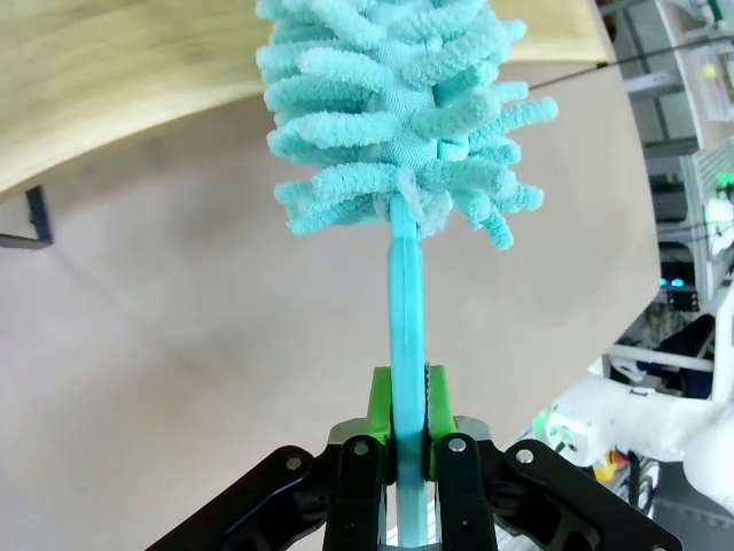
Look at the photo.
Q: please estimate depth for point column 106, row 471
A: Approx. 0.247 m
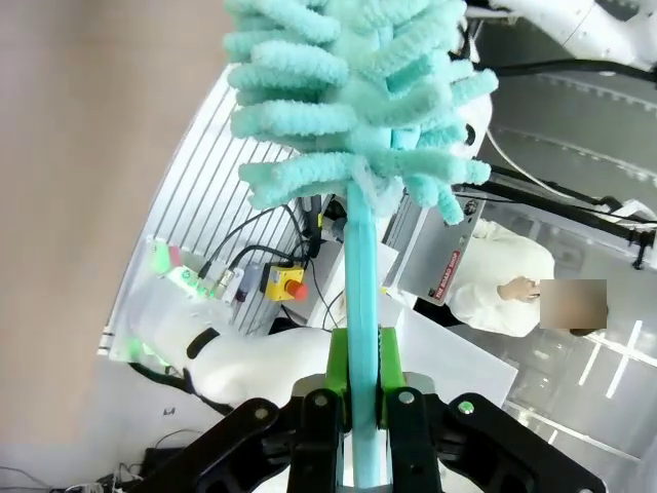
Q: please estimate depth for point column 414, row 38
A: Approx. 0.094 m
